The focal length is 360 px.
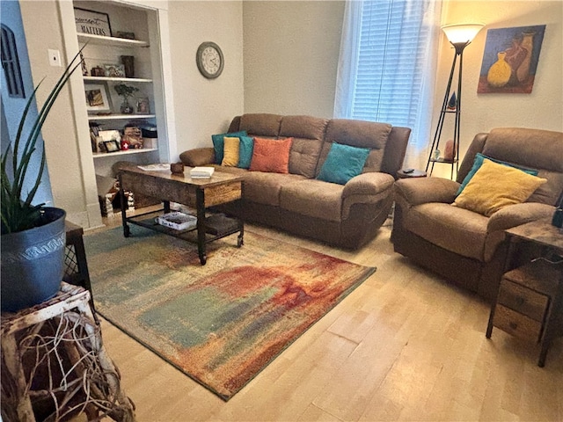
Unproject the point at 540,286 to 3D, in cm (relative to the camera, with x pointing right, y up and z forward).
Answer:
(116, -34, 163)

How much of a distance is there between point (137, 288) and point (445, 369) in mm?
1746

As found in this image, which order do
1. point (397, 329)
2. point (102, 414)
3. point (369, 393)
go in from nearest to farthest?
point (102, 414), point (369, 393), point (397, 329)

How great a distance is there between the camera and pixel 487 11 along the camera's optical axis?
286 cm

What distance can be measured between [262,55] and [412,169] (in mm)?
2273

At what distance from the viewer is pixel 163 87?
369 centimetres

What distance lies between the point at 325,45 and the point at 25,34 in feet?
8.57

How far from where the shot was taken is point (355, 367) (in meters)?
1.63

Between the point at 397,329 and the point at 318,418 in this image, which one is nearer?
the point at 318,418

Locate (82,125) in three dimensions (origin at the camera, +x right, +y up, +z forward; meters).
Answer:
(-1.68, 0.72, 3.06)

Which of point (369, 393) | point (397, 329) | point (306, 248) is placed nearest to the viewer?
point (369, 393)

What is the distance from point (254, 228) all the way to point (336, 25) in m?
2.19

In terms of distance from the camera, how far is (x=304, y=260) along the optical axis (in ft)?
8.79

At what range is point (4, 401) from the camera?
0.99 metres

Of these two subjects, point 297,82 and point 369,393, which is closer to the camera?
point 369,393

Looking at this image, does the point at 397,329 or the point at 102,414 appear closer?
the point at 102,414

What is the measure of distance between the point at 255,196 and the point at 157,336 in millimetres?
1633

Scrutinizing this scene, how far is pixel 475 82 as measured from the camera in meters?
3.03

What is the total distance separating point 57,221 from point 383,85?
315 centimetres

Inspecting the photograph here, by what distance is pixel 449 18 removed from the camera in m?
3.04

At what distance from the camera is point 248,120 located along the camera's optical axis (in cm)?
400

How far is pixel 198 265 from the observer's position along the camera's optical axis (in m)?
2.57

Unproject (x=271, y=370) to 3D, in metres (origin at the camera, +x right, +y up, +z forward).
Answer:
(-0.04, -0.70, 1.60)
